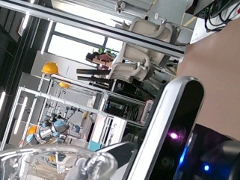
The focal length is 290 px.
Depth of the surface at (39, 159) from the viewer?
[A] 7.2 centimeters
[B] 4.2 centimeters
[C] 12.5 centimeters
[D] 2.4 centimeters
C
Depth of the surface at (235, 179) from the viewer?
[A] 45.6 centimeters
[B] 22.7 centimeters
B
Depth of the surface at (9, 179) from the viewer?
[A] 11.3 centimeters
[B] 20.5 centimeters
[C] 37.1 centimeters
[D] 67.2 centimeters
A
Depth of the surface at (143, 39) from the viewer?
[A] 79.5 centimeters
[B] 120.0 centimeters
B
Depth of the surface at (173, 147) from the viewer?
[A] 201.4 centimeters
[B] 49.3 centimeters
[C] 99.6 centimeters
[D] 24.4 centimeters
D
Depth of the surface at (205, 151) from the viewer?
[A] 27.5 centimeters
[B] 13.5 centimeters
A
